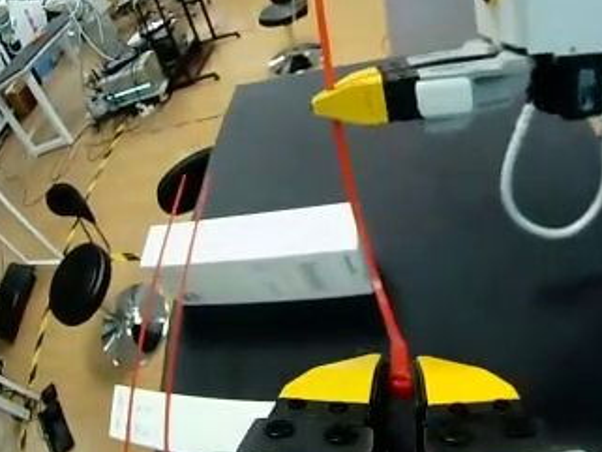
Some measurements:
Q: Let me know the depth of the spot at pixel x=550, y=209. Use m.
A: 0.469
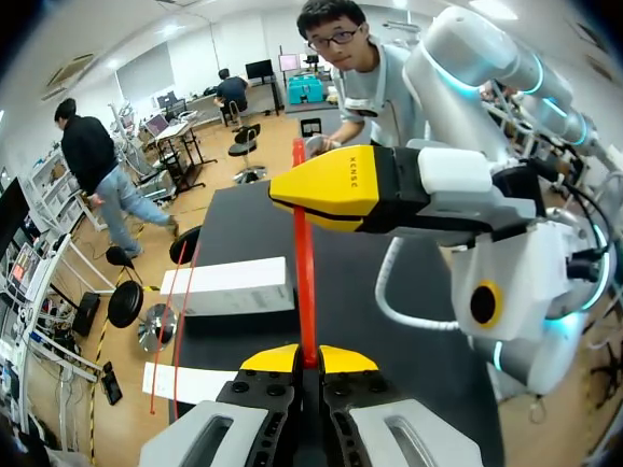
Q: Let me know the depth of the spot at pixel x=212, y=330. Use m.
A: 0.444
